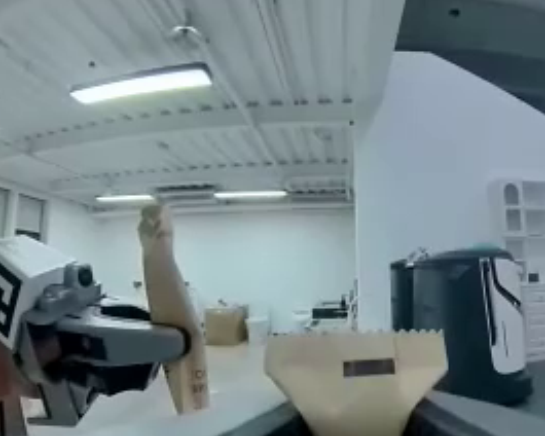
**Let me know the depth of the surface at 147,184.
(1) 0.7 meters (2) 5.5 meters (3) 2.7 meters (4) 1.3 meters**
2

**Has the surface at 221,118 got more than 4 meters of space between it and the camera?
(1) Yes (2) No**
2

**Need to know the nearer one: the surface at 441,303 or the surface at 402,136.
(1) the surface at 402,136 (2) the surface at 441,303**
2

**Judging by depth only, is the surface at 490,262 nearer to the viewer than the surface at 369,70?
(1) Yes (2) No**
1

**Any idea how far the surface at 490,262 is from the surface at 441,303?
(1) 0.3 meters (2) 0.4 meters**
2

